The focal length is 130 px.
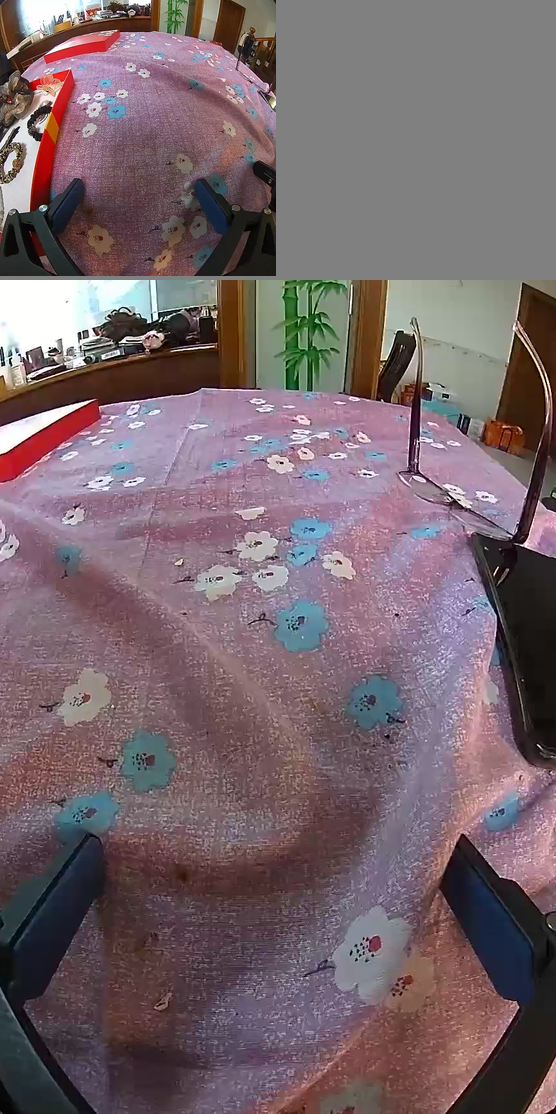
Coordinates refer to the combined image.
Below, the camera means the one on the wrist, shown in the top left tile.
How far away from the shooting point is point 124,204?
0.101m

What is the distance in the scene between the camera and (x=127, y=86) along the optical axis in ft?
0.640

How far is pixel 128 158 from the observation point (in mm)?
126

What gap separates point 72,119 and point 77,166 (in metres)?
0.070

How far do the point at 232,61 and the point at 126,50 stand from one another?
37.8cm

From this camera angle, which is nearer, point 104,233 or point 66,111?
point 104,233

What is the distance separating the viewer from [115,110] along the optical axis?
163mm

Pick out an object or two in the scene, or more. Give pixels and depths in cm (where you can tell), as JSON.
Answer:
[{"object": "red box lid", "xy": [86, 45], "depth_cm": 29.4}, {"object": "pink bow", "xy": [48, 84], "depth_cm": 19.9}, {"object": "grey organza scrunchie", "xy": [13, 100]}, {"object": "leopard scrunchie", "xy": [9, 162]}, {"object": "black scrunchie", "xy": [36, 125], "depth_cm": 15.2}, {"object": "pink flowered cloth", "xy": [151, 131], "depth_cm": 14.3}]

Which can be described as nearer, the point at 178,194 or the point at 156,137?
the point at 178,194

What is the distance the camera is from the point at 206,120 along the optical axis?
0.154 m

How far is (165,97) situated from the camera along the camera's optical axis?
0.178m

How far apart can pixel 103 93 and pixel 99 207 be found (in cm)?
15.6

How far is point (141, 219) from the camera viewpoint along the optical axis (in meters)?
0.093

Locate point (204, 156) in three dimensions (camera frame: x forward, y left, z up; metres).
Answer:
(0.125, -0.071, -0.019)

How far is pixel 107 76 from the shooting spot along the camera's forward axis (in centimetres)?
21.7

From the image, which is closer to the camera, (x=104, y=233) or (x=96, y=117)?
(x=104, y=233)

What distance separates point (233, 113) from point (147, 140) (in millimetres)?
151

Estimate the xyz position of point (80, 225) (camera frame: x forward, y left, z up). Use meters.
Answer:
(0.088, 0.051, -0.076)
